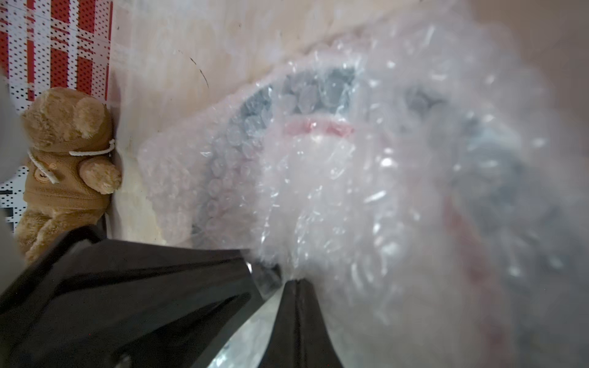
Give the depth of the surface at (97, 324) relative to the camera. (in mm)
68
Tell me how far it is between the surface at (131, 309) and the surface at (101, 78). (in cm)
59.2
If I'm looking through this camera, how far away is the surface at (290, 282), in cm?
9.4
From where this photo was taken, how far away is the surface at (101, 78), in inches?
18.0
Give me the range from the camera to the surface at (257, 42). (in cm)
13.6
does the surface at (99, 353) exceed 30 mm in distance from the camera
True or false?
True
